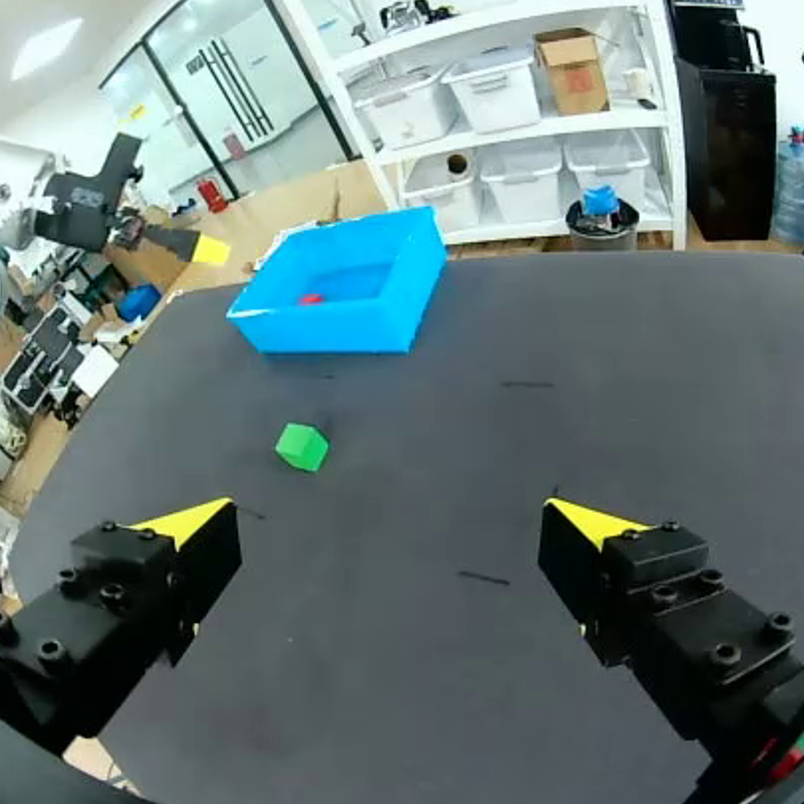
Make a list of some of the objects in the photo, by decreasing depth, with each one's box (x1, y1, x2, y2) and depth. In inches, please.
- white storage bin: [401, 153, 480, 234]; 61.0 in
- white storage bin: [480, 139, 564, 222]; 54.0 in
- white metal shelf: [377, 103, 671, 165]; 50.4 in
- white storage bin: [564, 129, 655, 216]; 50.3 in
- white storage bin: [355, 67, 459, 149]; 49.3 in
- black trash can: [566, 201, 639, 250]; 47.7 in
- white storage bin: [443, 48, 540, 133]; 42.9 in
- brown cardboard box: [534, 28, 609, 115]; 37.2 in
- blue plastic box: [228, 206, 447, 353]; 20.7 in
- green cube: [276, 423, 330, 472]; 13.6 in

